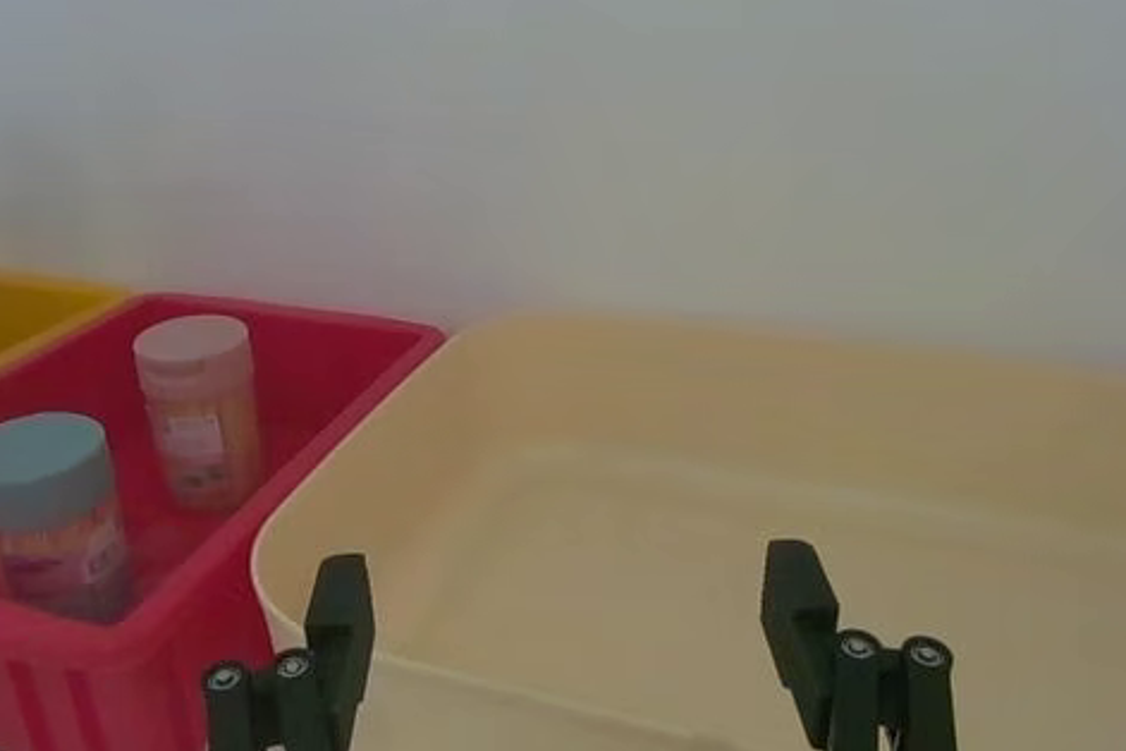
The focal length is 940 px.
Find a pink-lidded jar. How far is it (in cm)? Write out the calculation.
Position in the image: (194, 359)
Opposite edges: (190, 316), (207, 509)
Span in the image = √((207 - 190)² + (509 - 316)²) = 194 px
Real span ≈ 8.8 cm
Depth = focal length × real span / span in the image = 940 × 8.8 / 194 = 42.6 cm
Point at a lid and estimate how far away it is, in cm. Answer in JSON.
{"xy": [34, 469], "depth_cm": 31.4}
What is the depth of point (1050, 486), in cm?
40.7
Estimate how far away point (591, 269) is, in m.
0.459
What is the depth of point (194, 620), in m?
0.287
